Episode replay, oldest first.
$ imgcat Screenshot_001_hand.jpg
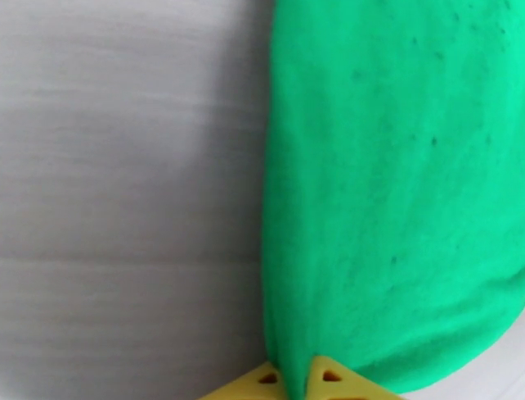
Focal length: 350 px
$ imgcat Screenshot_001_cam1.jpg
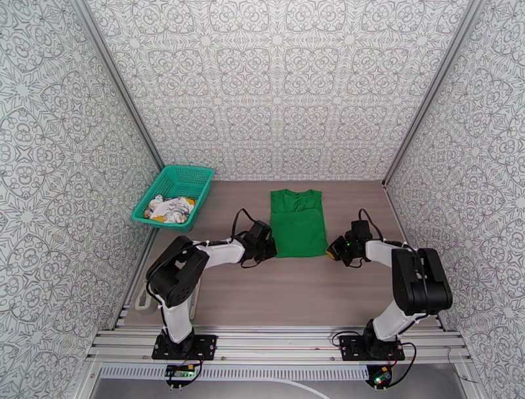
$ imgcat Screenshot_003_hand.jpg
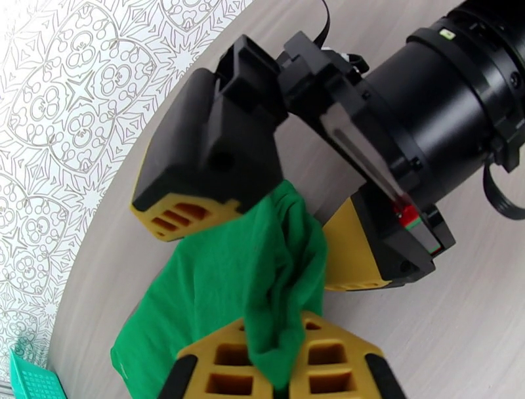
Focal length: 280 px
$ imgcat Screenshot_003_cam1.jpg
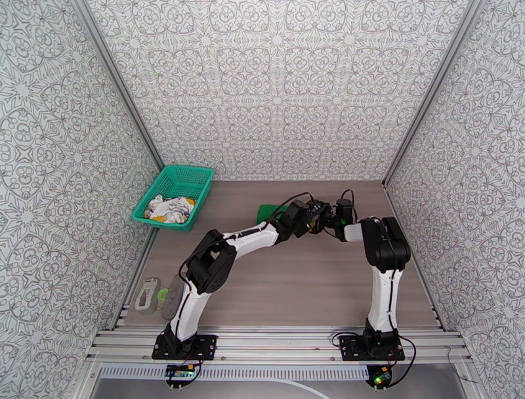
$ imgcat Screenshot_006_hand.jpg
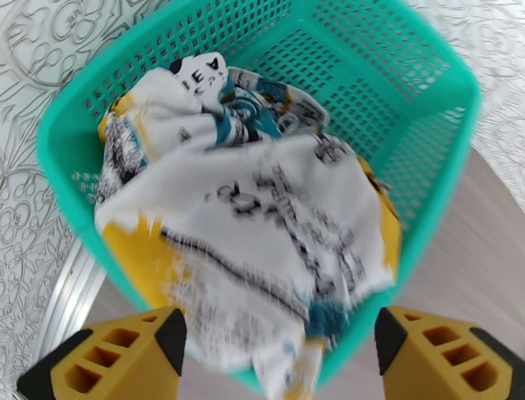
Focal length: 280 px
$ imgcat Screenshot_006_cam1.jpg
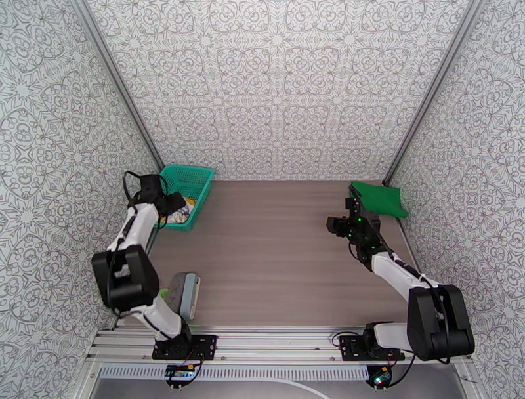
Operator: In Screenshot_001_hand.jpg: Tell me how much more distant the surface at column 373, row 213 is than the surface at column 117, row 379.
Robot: roughly 26mm
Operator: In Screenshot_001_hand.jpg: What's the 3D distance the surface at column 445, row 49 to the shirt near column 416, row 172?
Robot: roughly 49mm
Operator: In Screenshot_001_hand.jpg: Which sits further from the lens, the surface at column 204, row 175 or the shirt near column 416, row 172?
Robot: the shirt near column 416, row 172
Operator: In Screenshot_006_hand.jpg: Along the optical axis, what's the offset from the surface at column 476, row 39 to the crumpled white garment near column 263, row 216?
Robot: roughly -58mm
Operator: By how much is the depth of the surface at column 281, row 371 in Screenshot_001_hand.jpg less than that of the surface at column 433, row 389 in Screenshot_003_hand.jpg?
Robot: 39mm
